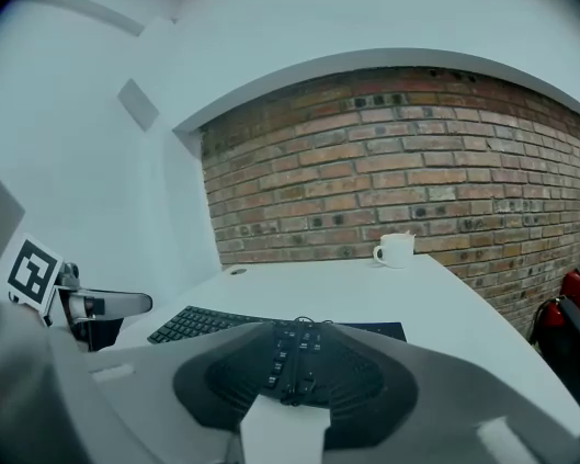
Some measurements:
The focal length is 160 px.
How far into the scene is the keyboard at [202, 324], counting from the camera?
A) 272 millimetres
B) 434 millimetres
A
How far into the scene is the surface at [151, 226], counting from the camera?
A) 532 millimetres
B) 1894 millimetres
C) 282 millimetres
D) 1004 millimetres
A
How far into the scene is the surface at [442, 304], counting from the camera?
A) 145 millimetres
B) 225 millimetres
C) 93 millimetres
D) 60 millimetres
B
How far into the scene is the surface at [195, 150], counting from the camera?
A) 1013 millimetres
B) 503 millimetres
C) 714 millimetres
C
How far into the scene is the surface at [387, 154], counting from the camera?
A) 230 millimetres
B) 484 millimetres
B
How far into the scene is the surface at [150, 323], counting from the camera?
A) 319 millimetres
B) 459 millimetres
A
